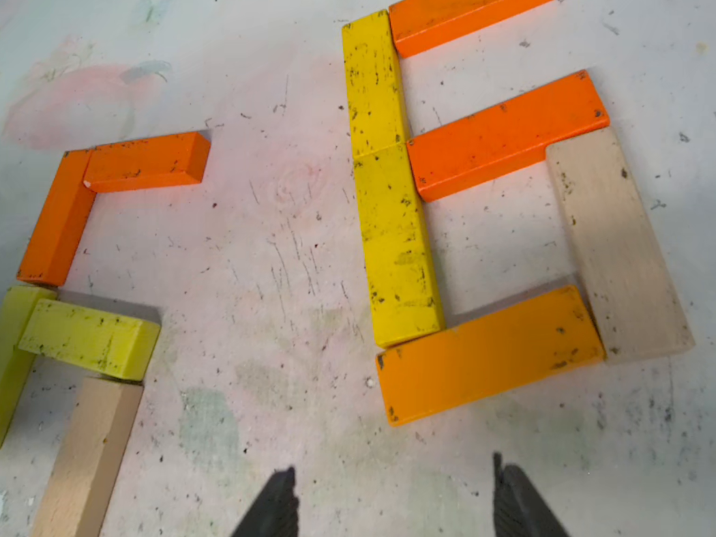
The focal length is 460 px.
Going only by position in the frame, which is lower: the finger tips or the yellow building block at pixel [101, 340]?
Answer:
the finger tips
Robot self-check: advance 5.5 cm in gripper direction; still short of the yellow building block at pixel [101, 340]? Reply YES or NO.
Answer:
YES
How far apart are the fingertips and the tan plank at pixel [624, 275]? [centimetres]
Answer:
12.7 cm
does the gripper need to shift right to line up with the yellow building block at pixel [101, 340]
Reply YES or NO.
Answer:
NO
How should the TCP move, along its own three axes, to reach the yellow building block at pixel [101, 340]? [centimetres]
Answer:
left: 15.7 cm; down: 8.1 cm; forward: 13.7 cm
